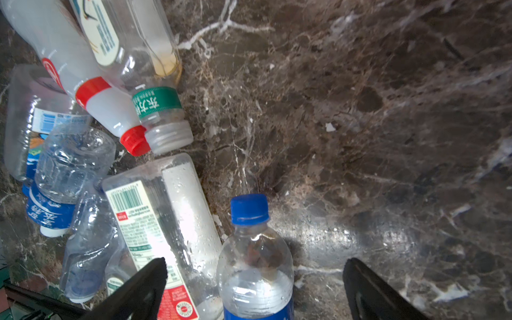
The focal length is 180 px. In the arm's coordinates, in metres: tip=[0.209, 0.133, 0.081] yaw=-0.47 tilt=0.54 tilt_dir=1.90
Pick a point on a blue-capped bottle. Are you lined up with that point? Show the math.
Blue-capped bottle: pixel (255, 267)
Spot straight below the gripper: (286, 217)
Offset right in the image ≈ -0.011 m
Offset up in the image ≈ -0.022 m
Image right, in the arm's axes = (cos(yaw), sin(yaw)) = (cos(-0.47), sin(-0.47)) = (0.892, -0.453)
Image up, in the arm's axes = (-sin(yaw), cos(yaw)) = (0.453, 0.892)
Move = offset right × image right + offset up × image up = -0.011 × (0.892, -0.453) + (-0.022) × (0.453, 0.892) = (-0.020, -0.015) m
New position = tip + move = (0.209, 0.133) + (-0.020, -0.015) = (0.189, 0.118) m
Distance to move = √((-0.020)² + (-0.015)²) = 0.025 m
Lined up (within 0.02 m)? 0.025 ≥ 0.02, so no
